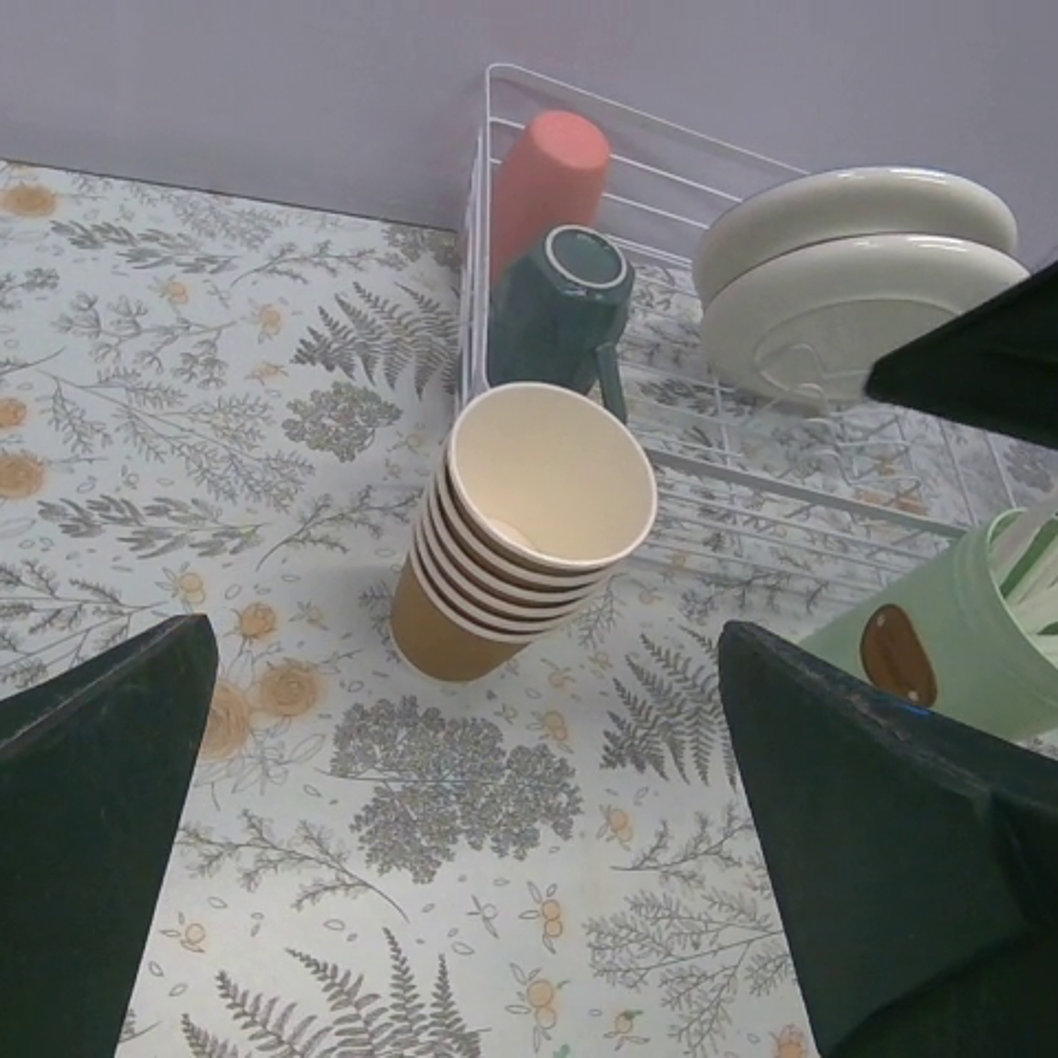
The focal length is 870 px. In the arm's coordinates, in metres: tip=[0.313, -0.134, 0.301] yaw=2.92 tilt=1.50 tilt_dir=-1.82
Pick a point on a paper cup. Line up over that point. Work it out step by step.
Paper cup: pixel (549, 474)
Where the gripper would land: (235, 935)
Error right in the picture ≈ 0.080 m
Error up in the picture ≈ 0.153 m
Picture right, in the arm's axes = (cos(yaw), sin(yaw)) = (cos(2.92), sin(2.92)) = (-0.976, 0.220)
Picture up, in the arm's axes = (-sin(yaw), cos(yaw)) = (-0.220, -0.976)
Move = error right · picture right + error up · picture up = 0.080 · (-0.976, 0.220) + 0.153 · (-0.220, -0.976) = (-0.112, -0.132) m
New position = tip + move = (0.313, -0.134) + (-0.112, -0.132) = (0.201, -0.266) m
Distance to move = √((-0.112)² + (-0.132)²) = 0.173 m
Lined up before moving (within 0.02 m)? 0.173 ≥ 0.02, so no
